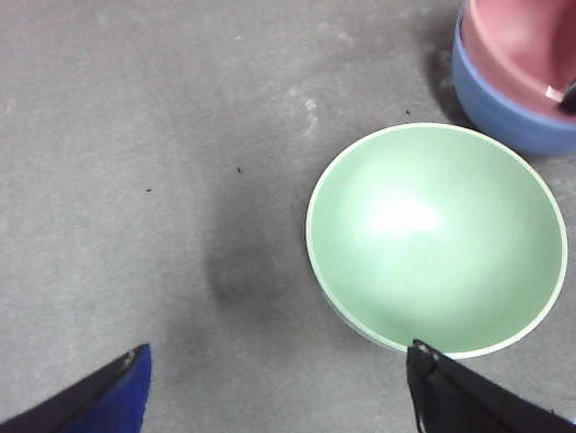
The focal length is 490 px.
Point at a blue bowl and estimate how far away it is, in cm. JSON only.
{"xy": [509, 122], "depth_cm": 32.4}
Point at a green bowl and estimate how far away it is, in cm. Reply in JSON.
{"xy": [437, 233], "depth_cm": 35.6}
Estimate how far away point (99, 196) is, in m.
0.394
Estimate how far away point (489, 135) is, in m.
0.353
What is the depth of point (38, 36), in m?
0.457
